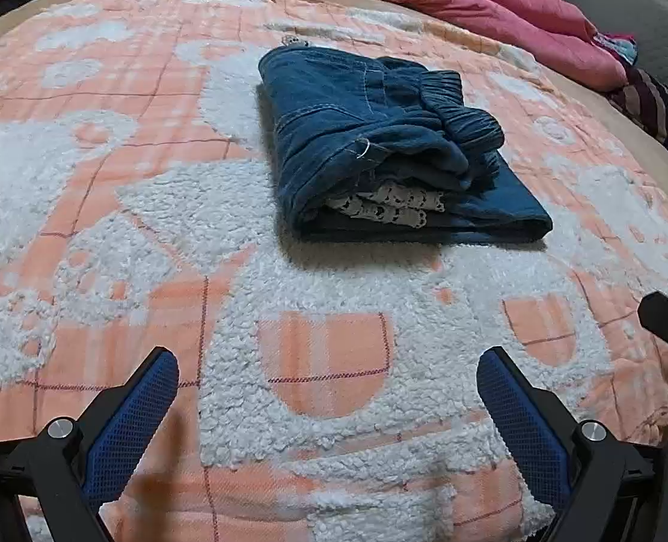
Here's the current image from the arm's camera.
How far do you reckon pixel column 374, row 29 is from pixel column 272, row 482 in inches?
23.8 in
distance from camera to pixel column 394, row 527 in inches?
4.7 in
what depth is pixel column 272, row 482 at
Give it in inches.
4.6 in
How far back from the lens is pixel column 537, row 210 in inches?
8.7 in
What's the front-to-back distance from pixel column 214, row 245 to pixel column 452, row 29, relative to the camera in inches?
15.5 in
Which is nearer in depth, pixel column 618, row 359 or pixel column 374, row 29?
pixel column 618, row 359
